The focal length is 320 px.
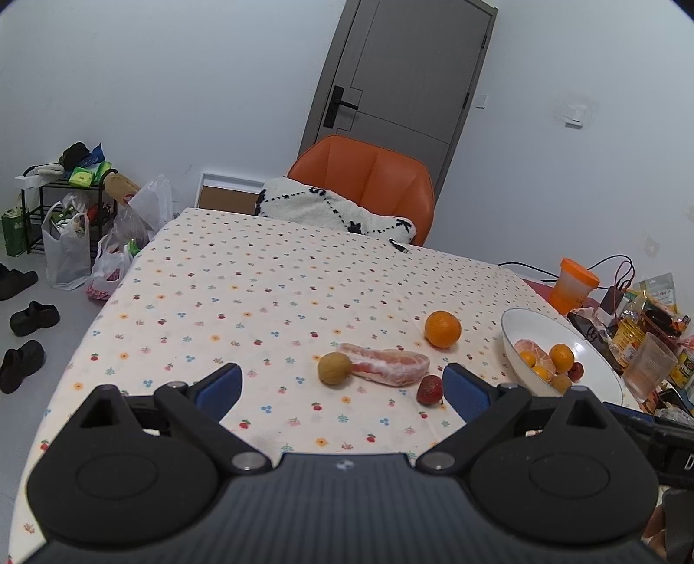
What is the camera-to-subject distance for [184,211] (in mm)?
474

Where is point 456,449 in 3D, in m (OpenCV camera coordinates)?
(0.025, 0.036, 0.064)

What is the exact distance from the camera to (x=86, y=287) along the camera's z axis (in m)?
1.145

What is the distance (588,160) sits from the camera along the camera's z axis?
0.882 m

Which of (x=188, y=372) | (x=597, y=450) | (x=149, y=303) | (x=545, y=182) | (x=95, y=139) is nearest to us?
(x=597, y=450)

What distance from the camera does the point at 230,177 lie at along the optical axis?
1.573m

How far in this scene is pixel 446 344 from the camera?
0.330 meters

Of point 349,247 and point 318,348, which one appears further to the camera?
point 349,247

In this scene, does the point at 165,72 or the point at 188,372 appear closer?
the point at 188,372

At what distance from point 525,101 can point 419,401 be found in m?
1.583

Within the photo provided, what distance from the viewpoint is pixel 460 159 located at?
1685mm

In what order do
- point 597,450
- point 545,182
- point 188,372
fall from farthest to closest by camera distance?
point 545,182, point 188,372, point 597,450

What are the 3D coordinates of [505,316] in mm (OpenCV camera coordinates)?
(204, 33, 372)

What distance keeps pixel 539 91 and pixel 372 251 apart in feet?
4.375

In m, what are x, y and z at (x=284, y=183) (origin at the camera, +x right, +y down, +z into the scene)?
(-0.176, -0.314, 0.909)

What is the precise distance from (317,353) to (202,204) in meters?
1.513

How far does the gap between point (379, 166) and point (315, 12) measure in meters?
1.066

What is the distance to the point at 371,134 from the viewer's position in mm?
1620

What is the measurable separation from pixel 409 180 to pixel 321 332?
2.657 feet

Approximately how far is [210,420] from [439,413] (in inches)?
8.82

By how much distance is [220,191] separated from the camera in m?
1.503

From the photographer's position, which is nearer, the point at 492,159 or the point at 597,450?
the point at 597,450

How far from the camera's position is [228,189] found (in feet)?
4.933
